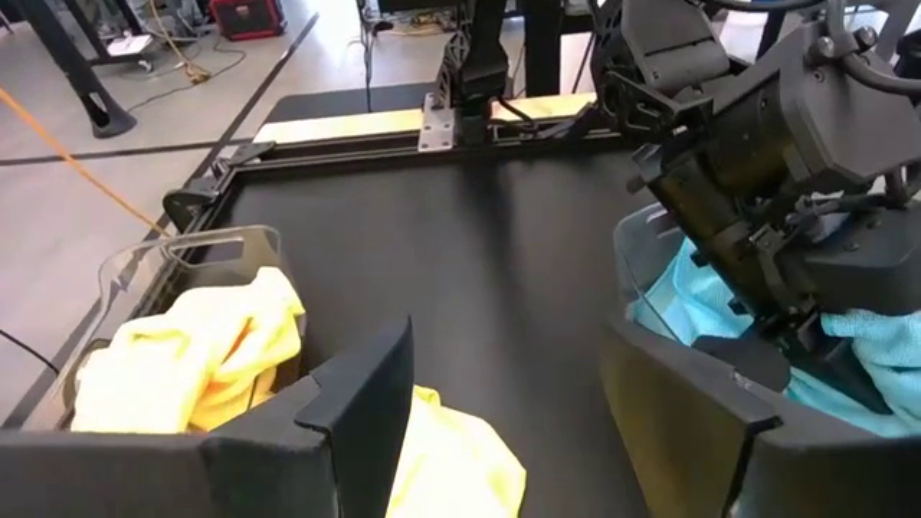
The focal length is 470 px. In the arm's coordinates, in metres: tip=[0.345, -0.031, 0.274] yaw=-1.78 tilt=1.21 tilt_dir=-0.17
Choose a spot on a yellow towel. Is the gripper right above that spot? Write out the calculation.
Yellow towel: pixel (180, 371)
Going straight down, the gripper lands: below the picture
Offset right in the picture ≈ -0.231 m
Offset up in the picture ≈ 0.128 m
Picture right, in the arm's axes = (cos(yaw), sin(yaw)) = (cos(-1.78), sin(-1.78)) = (-0.208, -0.978)
Picture up, in the arm's axes = (-sin(yaw), cos(yaw)) = (0.978, -0.208)
Move = offset right * picture right + offset up * picture up = -0.231 * (-0.208, -0.978) + 0.128 * (0.978, -0.208) = (0.173, 0.199) m
New position = tip + move = (0.345, -0.031) + (0.173, 0.199) = (0.518, 0.168) m
Length of the move = sqrt(0.173^2 + 0.199^2) = 0.264 m
Lined up (within 0.02 m)? 0.264 >= 0.02, so no
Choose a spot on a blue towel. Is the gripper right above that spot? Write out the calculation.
Blue towel: pixel (688, 295)
Going straight down, the gripper lands: below the picture
Offset right in the picture ≈ 0.151 m
Offset up in the picture ≈ 0.196 m
Picture right, in the arm's axes = (cos(yaw), sin(yaw)) = (cos(-1.78), sin(-1.78)) = (-0.208, -0.978)
Picture up, in the arm's axes = (-sin(yaw), cos(yaw)) = (0.978, -0.208)
Move = offset right * picture right + offset up * picture up = 0.151 * (-0.208, -0.978) + 0.196 * (0.978, -0.208) = (0.160, -0.188) m
New position = tip + move = (0.345, -0.031) + (0.160, -0.188) = (0.505, -0.219) m
Length of the move = sqrt(0.160^2 + (-0.188)^2) = 0.247 m
Lined up (within 0.02 m)? 0.247 >= 0.02, so no
